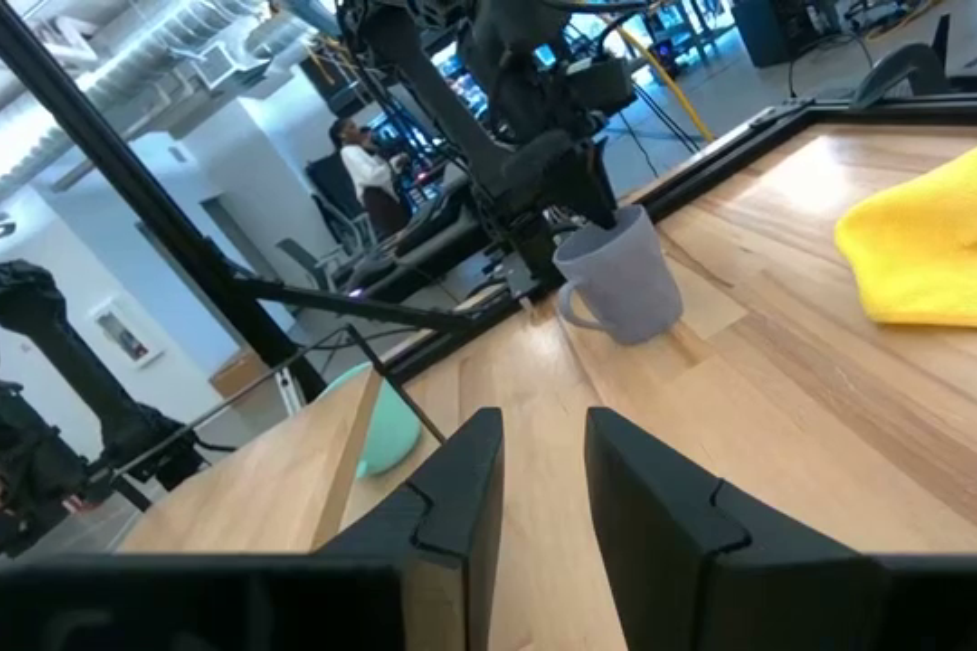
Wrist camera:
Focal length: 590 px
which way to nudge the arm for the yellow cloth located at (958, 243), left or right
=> Right.
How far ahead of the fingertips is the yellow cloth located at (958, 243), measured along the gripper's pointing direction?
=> 0.249 m.
